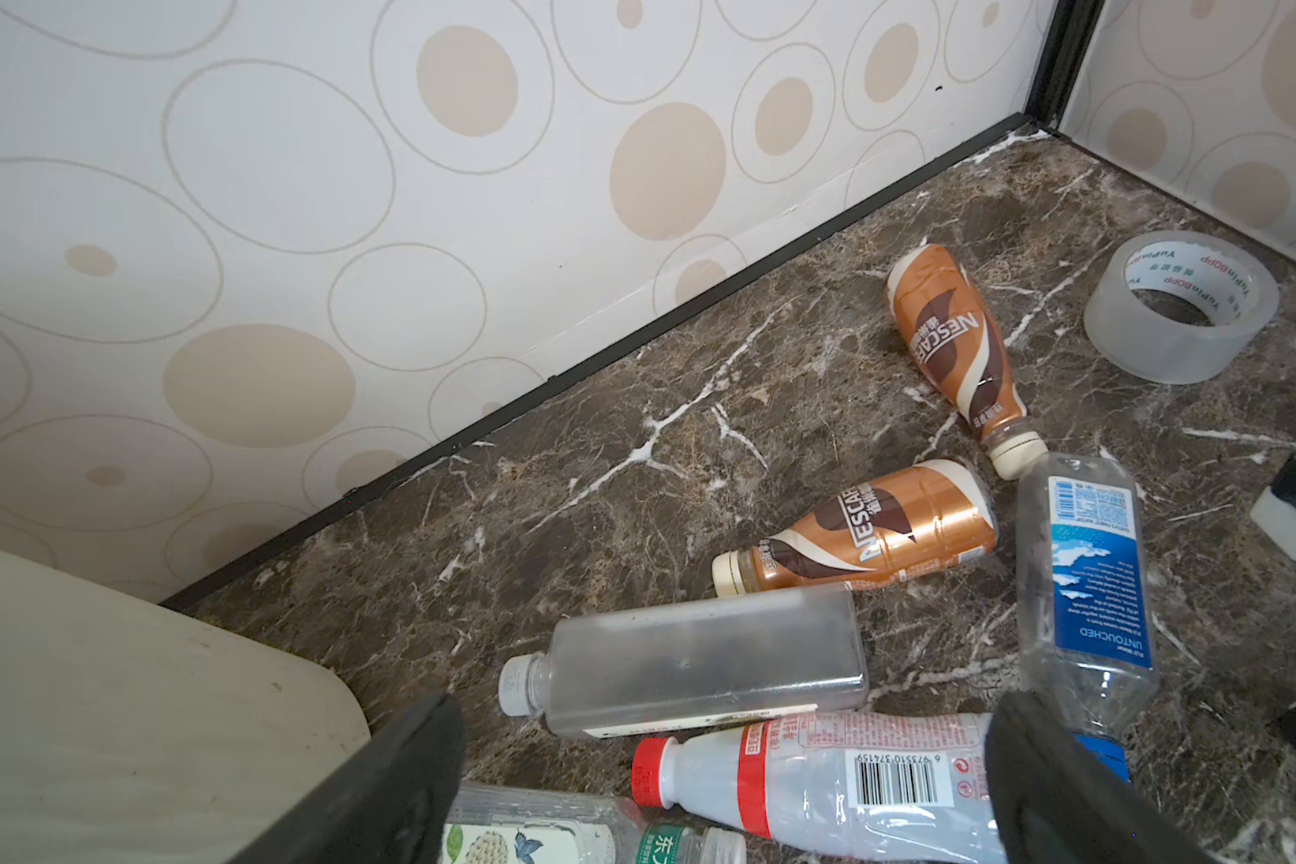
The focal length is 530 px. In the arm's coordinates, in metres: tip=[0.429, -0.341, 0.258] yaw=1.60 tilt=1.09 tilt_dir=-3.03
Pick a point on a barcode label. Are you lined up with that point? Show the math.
Barcode label: pixel (884, 778)
Going straight down, the gripper lands at: (783, 785)
Error right in the image ≈ 0.046 m
Error up in the image ≈ 0.002 m
Image right, in the arm's axes = (cos(yaw), sin(yaw)) = (cos(1.60), sin(1.60)) = (-0.029, 1.000)
Image up, in the arm's axes = (-sin(yaw), cos(yaw)) = (-1.000, -0.029)
Move = error right × image right + error up × image up = 0.046 × (-0.029, 1.000) + 0.002 × (-1.000, -0.029) = (-0.003, 0.046) m
Target = tip + move = (0.429, -0.341) + (-0.003, 0.046) = (0.426, -0.295) m
Length of the move = √((-0.003)² + 0.046²) = 0.046 m
Lined up (within 0.02 m)? 0.046 ≥ 0.02, so no
